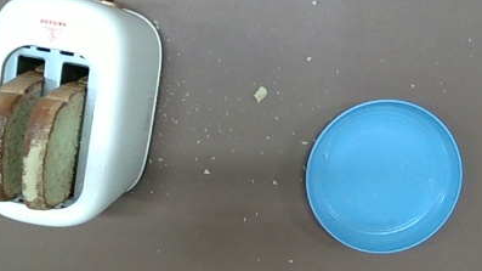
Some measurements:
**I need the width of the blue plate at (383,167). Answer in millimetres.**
roughly 199 millimetres

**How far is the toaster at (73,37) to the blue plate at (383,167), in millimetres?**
roughly 397 millimetres

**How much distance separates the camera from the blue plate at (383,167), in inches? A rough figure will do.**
roughly 24 inches

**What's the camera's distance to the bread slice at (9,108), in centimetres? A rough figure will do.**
roughly 38 centimetres

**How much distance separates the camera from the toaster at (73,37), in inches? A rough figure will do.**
roughly 17 inches

